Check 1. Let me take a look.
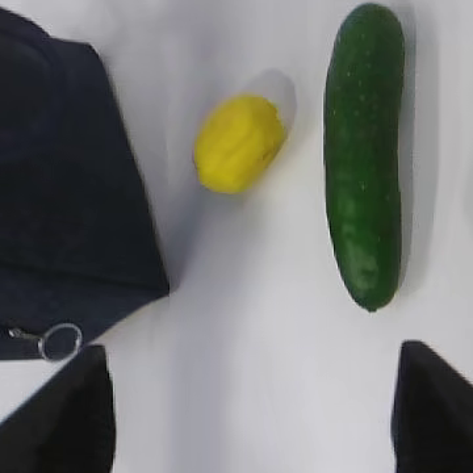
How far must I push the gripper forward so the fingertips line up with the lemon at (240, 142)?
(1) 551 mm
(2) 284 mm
2

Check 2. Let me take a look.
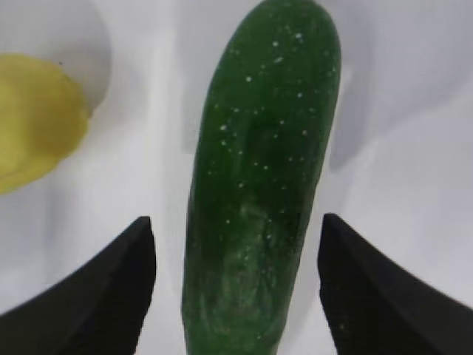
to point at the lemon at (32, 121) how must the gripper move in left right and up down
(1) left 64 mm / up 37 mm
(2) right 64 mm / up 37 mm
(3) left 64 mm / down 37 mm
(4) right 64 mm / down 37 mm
1

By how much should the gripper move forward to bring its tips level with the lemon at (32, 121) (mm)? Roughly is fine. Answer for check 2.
14 mm

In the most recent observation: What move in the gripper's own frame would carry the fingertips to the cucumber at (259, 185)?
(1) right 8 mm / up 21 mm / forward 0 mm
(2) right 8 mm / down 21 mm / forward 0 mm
1

